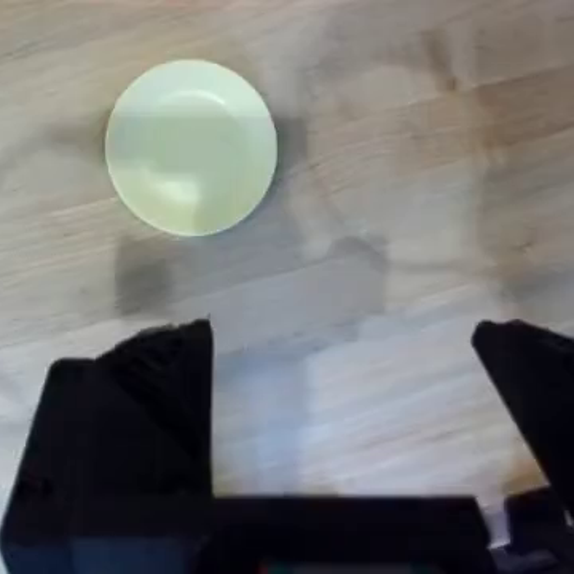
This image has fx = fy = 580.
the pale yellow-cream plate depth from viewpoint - 39 centimeters
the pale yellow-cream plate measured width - 12 centimeters
